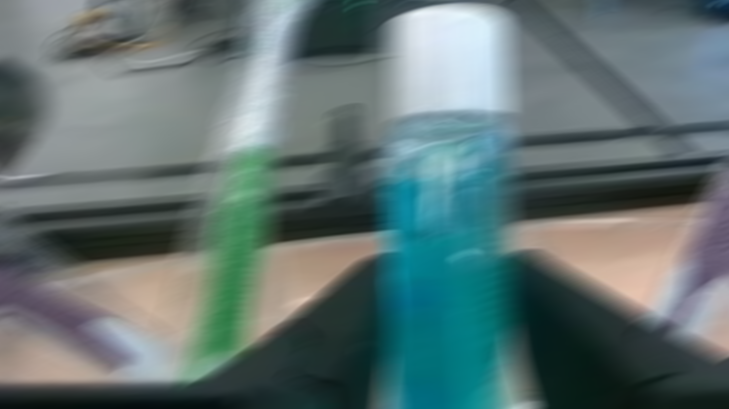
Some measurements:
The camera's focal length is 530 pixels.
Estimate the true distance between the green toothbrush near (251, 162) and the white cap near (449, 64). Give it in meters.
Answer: 0.057 m
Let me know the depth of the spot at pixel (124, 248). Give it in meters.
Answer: 0.251 m
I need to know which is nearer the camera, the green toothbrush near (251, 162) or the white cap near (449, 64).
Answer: the white cap
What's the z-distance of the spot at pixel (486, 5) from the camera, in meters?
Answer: 3.371 m
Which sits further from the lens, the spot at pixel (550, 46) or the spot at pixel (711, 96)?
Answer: the spot at pixel (550, 46)
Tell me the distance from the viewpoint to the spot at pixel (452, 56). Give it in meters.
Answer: 0.091 m
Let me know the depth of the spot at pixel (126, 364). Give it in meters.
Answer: 0.128 m
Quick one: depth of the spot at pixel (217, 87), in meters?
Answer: 2.568 m
